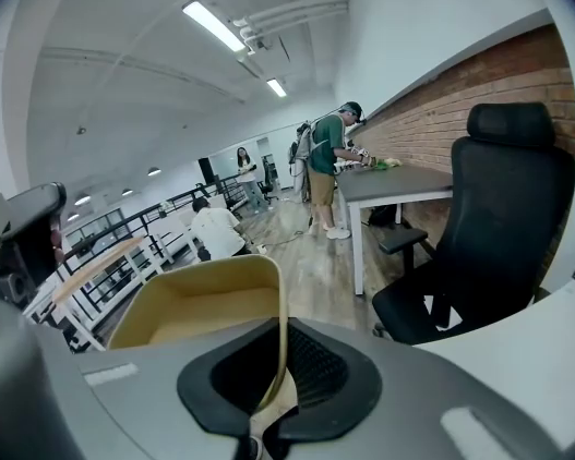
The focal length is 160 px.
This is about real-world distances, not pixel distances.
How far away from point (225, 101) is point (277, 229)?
14.474 feet

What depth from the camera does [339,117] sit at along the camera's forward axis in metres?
1.327

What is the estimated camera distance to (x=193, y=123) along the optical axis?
173.76 inches

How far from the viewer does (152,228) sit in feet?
7.016

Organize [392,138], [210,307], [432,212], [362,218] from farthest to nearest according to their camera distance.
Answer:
[362,218], [392,138], [432,212], [210,307]

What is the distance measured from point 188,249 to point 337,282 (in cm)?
277.5

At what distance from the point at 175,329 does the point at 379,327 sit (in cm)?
99.7

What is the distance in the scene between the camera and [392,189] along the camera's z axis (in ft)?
2.696

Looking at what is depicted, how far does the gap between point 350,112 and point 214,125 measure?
17.152 feet

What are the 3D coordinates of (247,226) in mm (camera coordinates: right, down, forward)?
(-820, -81, 3263)

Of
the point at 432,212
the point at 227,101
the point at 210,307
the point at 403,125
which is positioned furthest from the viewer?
the point at 227,101

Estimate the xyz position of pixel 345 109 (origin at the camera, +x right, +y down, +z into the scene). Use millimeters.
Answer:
(572, -1187, 1371)

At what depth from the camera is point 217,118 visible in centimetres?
470.3

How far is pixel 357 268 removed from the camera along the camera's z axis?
3.415 ft

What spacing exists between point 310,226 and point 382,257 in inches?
49.37

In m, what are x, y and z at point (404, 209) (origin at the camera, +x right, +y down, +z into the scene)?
(1.423, -0.255, 1.766)

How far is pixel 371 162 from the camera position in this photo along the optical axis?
1498 millimetres

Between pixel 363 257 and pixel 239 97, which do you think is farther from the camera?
pixel 239 97

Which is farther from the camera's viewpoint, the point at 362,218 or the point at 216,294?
the point at 362,218

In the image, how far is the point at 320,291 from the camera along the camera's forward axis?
4.134ft

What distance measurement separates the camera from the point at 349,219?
92.77 inches

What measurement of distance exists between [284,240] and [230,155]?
185.09 inches
